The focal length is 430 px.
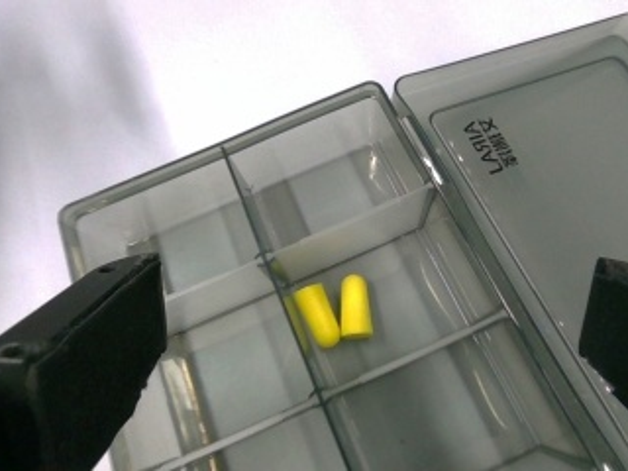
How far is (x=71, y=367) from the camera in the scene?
0.201 feet

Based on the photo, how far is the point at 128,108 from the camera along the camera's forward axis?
0.722 ft

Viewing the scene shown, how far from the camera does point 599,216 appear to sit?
6.79 inches

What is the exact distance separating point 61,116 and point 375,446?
0.713ft

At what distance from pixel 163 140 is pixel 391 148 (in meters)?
0.11

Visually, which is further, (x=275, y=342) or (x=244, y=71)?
(x=244, y=71)

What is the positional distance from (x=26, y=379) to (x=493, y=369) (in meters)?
0.15

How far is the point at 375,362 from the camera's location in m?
0.17

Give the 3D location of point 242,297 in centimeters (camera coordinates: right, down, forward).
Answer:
(-2.8, 2.4, 16.9)

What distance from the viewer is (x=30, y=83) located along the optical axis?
232mm

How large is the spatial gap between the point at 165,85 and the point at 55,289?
0.11 m

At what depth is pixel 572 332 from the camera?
0.16 metres

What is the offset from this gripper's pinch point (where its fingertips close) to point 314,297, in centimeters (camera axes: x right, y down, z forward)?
(-1.2, 1.5, 5.4)

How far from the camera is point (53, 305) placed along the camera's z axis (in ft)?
0.23

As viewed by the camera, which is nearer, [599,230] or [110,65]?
[599,230]

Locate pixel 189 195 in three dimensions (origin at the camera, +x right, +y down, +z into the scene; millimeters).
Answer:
(-51, -17, 178)

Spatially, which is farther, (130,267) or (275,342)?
(275,342)

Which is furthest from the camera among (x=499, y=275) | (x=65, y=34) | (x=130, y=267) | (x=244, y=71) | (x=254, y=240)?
(x=65, y=34)

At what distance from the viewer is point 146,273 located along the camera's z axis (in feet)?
0.27

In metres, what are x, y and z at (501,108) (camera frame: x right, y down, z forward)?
(0.083, -0.056, 0.184)

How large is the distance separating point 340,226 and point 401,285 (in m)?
0.05

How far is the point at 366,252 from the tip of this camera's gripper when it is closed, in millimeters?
71

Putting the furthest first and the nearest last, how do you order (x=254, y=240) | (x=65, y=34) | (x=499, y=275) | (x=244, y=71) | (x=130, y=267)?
1. (x=65, y=34)
2. (x=244, y=71)
3. (x=254, y=240)
4. (x=499, y=275)
5. (x=130, y=267)

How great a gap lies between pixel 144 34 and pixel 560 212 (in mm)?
228

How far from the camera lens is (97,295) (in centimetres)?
7.1

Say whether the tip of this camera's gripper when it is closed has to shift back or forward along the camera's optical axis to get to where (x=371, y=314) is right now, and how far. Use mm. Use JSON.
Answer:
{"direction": "forward", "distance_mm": 60}

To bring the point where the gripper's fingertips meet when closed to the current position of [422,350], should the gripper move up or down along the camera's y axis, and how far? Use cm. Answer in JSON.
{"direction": "down", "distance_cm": 3.5}
